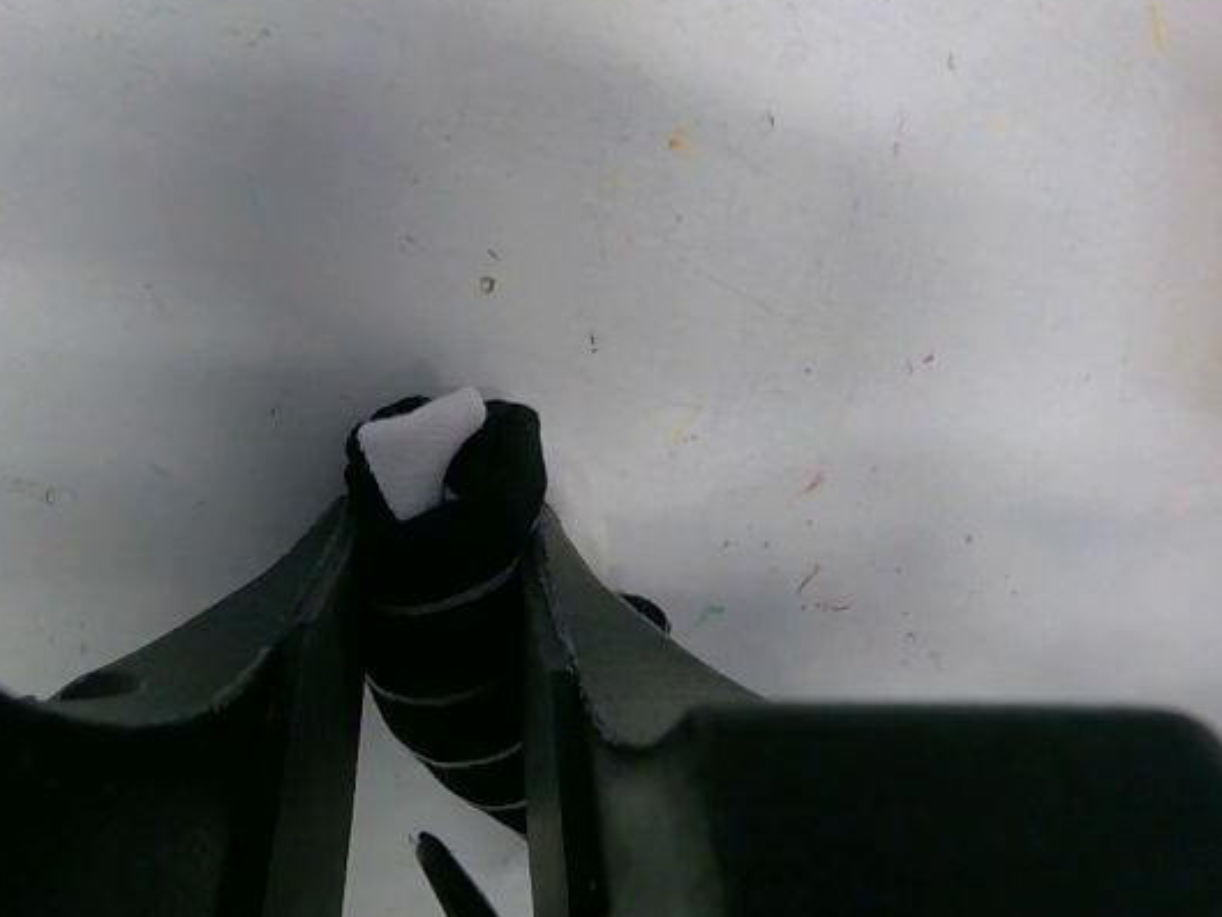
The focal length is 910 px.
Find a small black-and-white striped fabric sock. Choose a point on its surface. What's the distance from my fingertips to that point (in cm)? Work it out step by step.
Where the fingertips would meet: at (447, 522), depth ≈ 14.9 cm
Small black-and-white striped fabric sock: at (449, 511), depth ≈ 13.2 cm
Ahead = object depth - fingertip depth = 13.2 - 14.9 = -1.7 cm
Right of the fingertips ≈ 0.1 cm
Down from the fingertips ≈ -0.4 cm
Distance = sqrt(ahead^2 + right^2 + down^2) = sqrt((-1.7)^2 + 0.1^2 + (-0.4)^2) = 1.7 cm
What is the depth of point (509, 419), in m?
0.143
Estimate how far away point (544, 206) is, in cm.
15.3
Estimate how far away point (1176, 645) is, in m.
0.347
